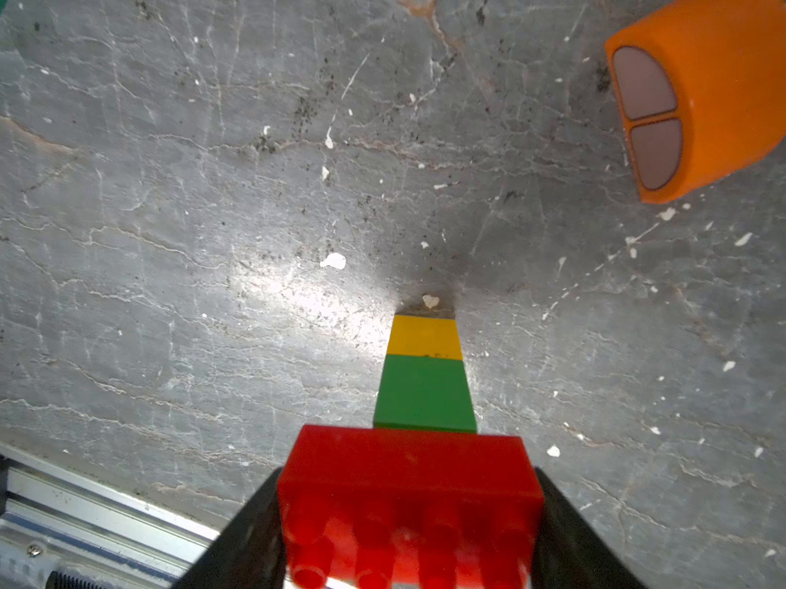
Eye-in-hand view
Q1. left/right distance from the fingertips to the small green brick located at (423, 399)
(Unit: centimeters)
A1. It's 0.3 cm to the right.

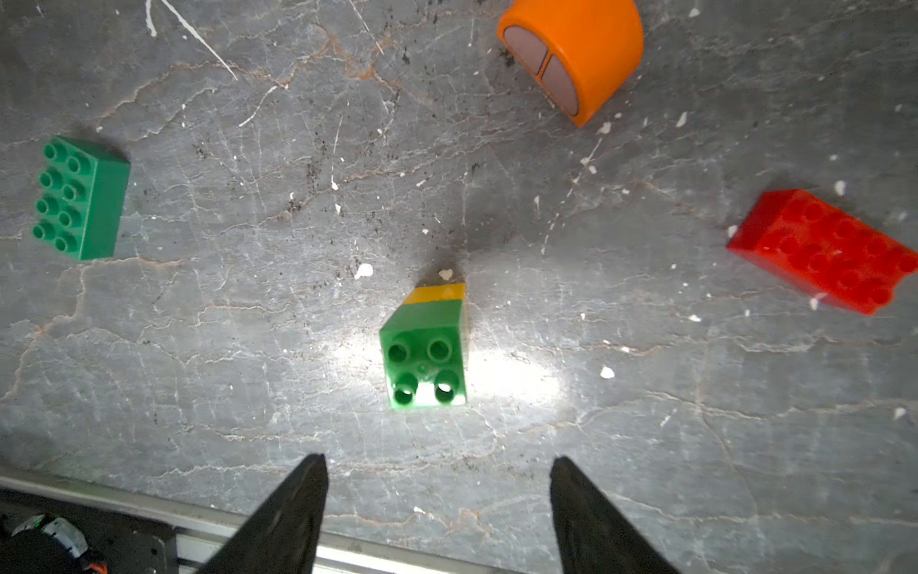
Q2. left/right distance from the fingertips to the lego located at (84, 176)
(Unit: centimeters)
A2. It's 21.5 cm to the left.

